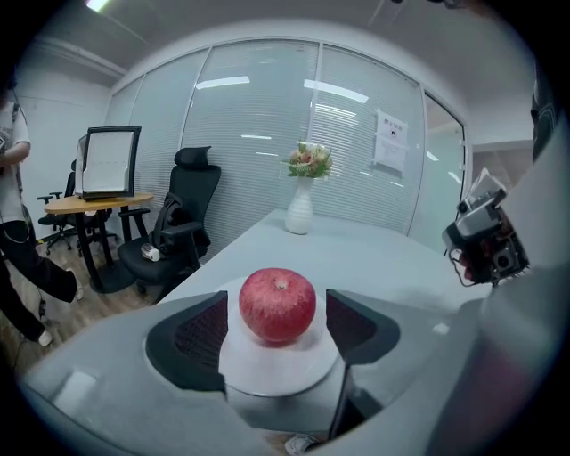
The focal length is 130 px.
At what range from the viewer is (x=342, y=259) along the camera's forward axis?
1.109 ft

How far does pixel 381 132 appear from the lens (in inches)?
32.59

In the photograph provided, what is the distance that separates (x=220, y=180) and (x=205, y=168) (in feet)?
0.537

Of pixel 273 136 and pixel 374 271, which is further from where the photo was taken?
pixel 273 136

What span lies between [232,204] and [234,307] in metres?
1.029

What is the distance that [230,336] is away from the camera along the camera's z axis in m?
0.105

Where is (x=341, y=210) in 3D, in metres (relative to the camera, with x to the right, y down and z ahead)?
(0.457, -0.125, 1.015)

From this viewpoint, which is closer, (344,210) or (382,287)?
(382,287)

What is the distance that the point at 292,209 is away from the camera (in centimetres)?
47.3

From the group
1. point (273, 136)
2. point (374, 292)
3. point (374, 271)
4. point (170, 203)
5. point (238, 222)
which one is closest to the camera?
point (374, 292)

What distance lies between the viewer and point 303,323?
99mm

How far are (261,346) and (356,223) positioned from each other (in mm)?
1008

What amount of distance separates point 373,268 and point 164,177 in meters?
1.686

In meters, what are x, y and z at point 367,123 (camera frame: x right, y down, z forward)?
(0.676, -0.837, 0.827)

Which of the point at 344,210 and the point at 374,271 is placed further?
the point at 344,210

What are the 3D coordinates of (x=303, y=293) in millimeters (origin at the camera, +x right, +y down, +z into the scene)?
(16, 56, 104)

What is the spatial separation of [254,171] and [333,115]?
77.2 cm

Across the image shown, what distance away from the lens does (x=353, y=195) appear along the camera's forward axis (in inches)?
38.63

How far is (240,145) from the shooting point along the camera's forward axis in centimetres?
94.2

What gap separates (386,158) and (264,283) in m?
1.314

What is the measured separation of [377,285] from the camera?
0.778ft

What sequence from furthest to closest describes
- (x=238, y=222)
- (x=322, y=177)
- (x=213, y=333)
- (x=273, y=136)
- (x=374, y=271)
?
(x=238, y=222) > (x=273, y=136) > (x=322, y=177) > (x=374, y=271) > (x=213, y=333)

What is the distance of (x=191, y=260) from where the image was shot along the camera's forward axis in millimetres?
730
